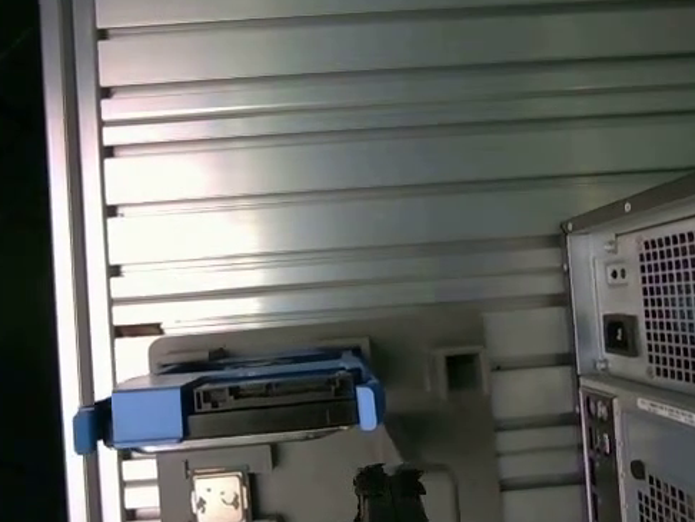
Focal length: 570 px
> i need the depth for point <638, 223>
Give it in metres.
0.308
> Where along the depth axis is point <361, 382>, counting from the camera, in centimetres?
21.6
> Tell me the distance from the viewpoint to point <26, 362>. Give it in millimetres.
1163
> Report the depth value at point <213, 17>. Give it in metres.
0.385
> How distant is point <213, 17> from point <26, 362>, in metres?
1.041
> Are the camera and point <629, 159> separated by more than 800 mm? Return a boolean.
false
